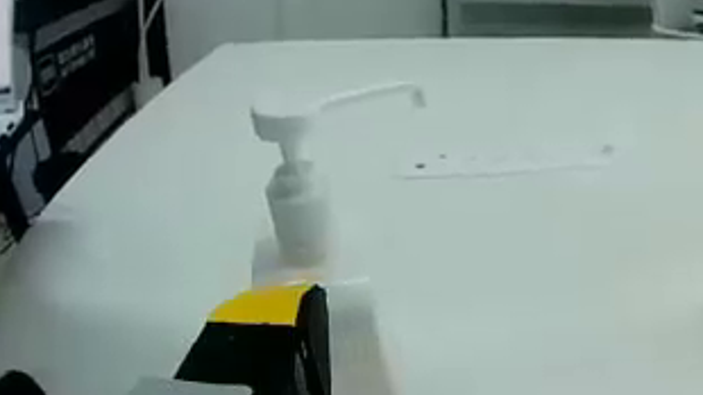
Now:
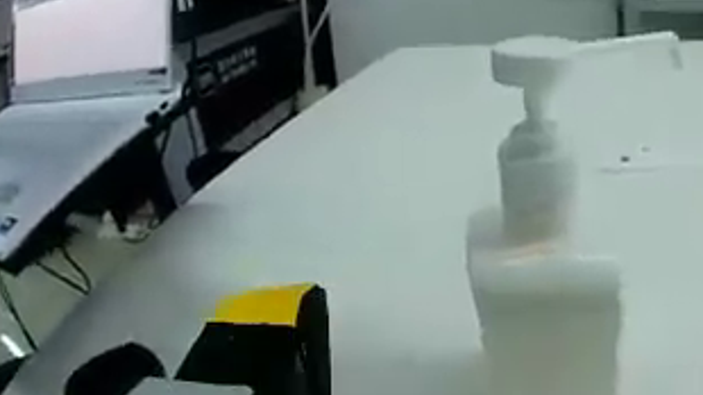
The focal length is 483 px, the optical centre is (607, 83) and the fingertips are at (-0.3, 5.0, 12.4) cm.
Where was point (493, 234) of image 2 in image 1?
[273, 261]
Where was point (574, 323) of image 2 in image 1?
[343, 337]
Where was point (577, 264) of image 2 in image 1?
[339, 286]
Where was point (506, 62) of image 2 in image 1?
[262, 121]
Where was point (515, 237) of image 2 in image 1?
[289, 263]
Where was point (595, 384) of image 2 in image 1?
[375, 389]
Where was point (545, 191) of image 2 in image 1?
[303, 228]
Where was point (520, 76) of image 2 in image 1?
[274, 132]
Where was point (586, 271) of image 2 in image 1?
[347, 292]
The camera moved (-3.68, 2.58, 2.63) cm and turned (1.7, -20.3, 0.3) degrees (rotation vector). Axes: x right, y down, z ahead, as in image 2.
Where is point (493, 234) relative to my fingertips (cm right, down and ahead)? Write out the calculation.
Same point in image 1: (273, 261)
Lens distortion: too large to triangulate
Estimated depth ≈ 17.5 cm
Right of the camera ≈ -4.4 cm
Down from the camera ≈ 5.8 cm
From the fingertips = (right, down, depth) - fingertips = (-4.4, 5.8, 17.5) - (-0.3, 5.0, 12.4) = (-4.1, 0.8, 5.1) cm
Between the fingers? no
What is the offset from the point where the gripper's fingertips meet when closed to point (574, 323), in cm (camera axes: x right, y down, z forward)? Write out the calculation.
Same point in image 1: (343, 337)
Lens distortion: too large to triangulate
Estimated depth ≈ 16.2 cm
Right of the camera ≈ -1.2 cm
Down from the camera ≈ 8.8 cm
From the fingertips = (right, down, depth) - fingertips = (-1.2, 8.8, 16.2) - (-0.3, 5.0, 12.4) = (-0.9, 3.8, 3.8) cm
Between the fingers? no
